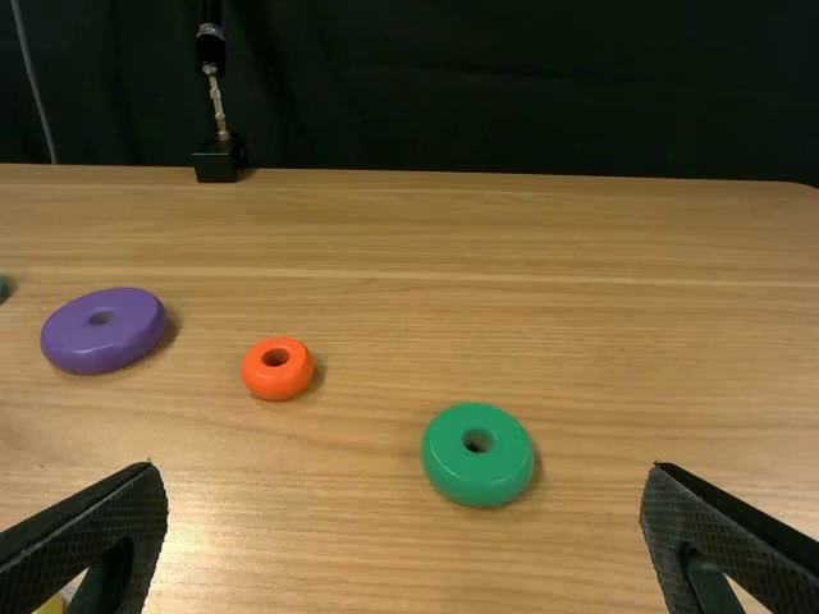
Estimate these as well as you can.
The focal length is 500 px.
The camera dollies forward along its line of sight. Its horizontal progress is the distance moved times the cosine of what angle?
37 deg
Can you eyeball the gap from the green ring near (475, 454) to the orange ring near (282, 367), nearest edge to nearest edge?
8.3 centimetres
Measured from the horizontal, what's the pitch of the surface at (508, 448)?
1 deg
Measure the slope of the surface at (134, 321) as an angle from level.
3 deg
